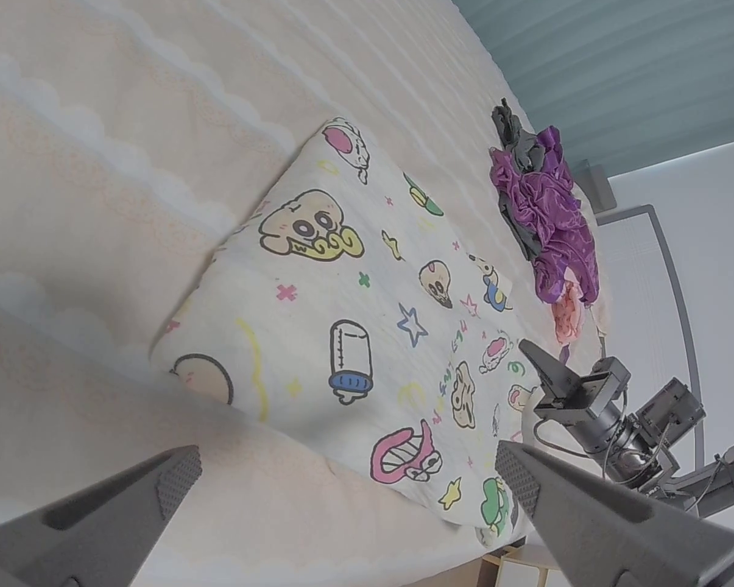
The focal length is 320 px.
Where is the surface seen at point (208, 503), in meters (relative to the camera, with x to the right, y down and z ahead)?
(-0.066, 0.089, 0.108)

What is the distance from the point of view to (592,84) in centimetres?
119.4

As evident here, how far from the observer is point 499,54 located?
3.943 ft

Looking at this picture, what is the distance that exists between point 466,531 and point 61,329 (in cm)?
34.1

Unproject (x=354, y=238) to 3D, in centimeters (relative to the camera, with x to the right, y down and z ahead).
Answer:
(-0.6, -2.8, 16.2)

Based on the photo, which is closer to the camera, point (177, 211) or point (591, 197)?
point (177, 211)

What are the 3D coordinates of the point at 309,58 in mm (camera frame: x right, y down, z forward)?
(-45, -198, 226)

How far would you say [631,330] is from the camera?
1289 mm

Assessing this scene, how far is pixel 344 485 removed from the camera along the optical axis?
0.534 feet

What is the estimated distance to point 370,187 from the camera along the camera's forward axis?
0.190 meters

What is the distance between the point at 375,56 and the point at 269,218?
0.293m

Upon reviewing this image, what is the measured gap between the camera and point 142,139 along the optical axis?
0.399 ft

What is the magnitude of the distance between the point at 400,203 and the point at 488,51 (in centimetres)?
154.2

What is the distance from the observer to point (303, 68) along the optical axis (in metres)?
0.218

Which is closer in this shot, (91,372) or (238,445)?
(91,372)

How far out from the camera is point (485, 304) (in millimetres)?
267

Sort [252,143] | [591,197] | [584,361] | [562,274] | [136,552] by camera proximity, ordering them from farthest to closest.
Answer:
[591,197]
[584,361]
[562,274]
[252,143]
[136,552]

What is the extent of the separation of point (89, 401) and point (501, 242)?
19.37 inches

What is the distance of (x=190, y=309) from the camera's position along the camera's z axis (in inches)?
4.40

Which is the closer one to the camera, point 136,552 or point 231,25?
point 136,552

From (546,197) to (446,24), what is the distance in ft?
1.713

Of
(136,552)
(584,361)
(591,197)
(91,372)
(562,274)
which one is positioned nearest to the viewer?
(136,552)

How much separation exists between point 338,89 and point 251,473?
11.25 inches
